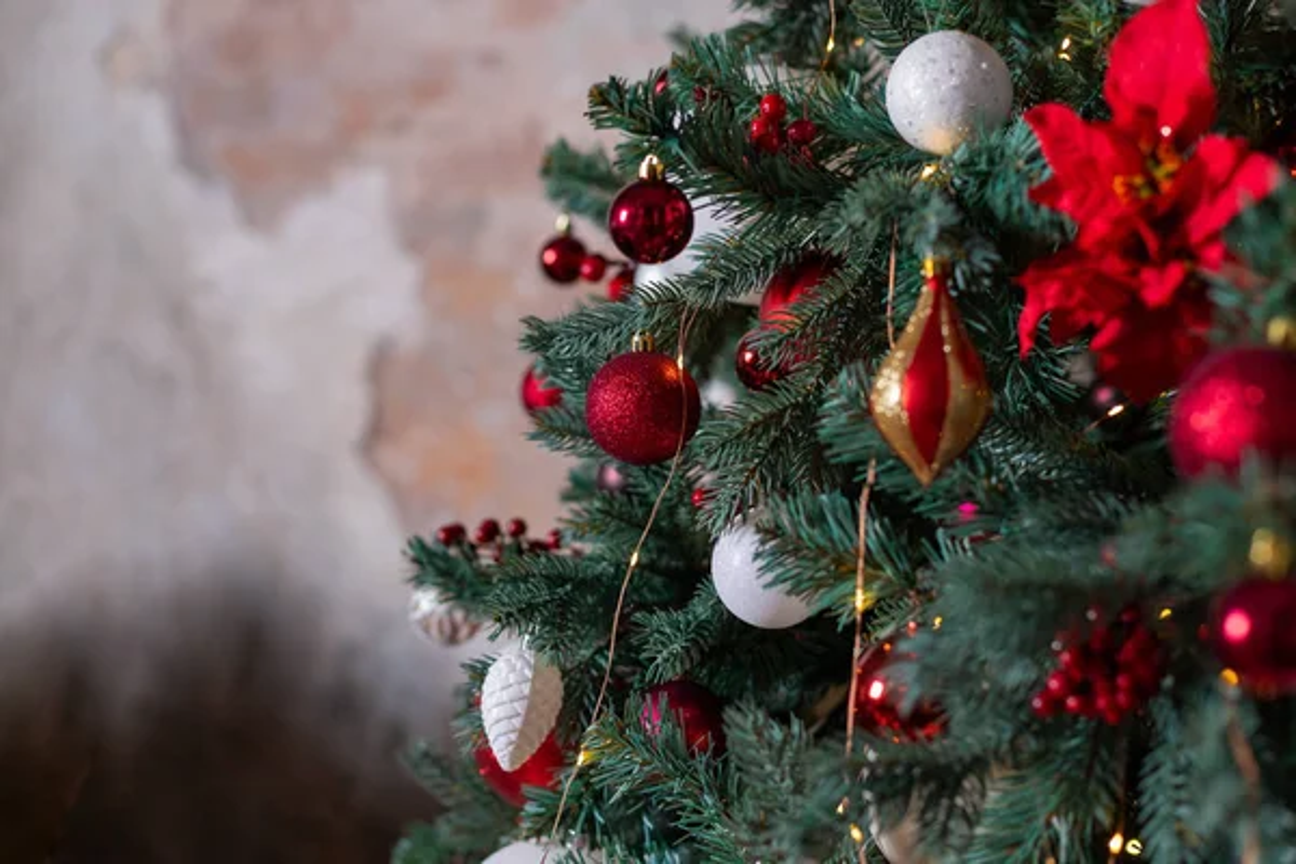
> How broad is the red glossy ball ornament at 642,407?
6.5 centimeters
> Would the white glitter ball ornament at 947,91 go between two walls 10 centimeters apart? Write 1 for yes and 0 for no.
1
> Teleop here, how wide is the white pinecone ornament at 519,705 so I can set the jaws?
4.6 centimeters
